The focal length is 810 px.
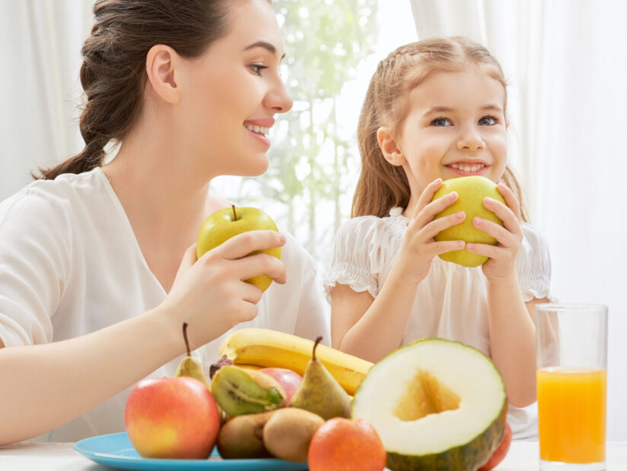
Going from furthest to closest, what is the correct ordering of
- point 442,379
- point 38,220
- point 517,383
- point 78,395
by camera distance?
point 517,383, point 38,220, point 78,395, point 442,379

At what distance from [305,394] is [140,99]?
975 millimetres

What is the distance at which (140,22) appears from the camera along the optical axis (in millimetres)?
1556

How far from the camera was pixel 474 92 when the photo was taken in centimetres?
176

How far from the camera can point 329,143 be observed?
2801 mm

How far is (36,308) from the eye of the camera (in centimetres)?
126

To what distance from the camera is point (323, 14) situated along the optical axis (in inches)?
111

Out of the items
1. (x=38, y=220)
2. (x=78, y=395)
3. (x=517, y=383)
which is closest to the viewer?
(x=78, y=395)

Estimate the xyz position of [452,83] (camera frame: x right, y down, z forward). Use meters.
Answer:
(0.30, -0.33, 1.77)

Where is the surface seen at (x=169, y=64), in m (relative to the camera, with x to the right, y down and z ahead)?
(-0.28, -0.33, 1.55)

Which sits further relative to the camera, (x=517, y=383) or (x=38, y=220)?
(x=517, y=383)

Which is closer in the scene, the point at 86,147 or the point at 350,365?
the point at 350,365

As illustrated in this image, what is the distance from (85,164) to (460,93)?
32.4 inches

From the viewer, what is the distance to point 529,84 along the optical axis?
8.61 ft

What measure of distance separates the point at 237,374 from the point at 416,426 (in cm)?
19

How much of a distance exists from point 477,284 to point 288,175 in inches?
43.0

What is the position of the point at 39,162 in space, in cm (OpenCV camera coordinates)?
(-87, -23, 255)

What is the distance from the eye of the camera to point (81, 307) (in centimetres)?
143

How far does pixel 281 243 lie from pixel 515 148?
161 cm

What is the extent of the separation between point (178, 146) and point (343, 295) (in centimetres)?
53

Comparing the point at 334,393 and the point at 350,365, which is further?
the point at 350,365

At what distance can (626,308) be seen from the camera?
2600 mm

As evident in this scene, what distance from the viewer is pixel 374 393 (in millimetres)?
803
